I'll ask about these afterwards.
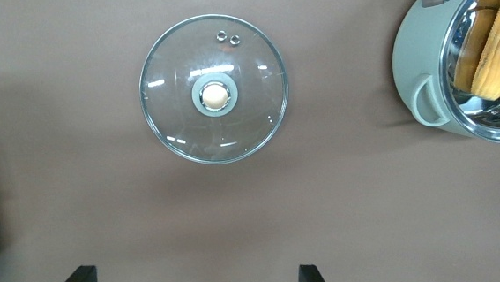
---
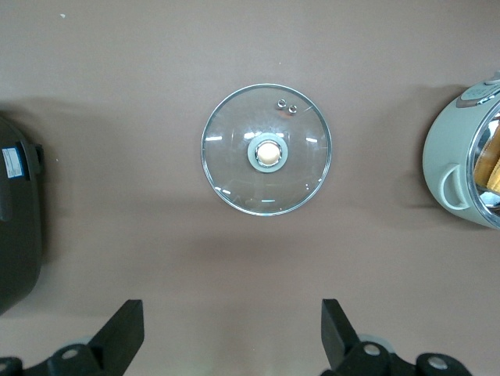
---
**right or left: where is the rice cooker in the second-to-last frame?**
Right.

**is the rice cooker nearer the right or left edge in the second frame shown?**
Left.

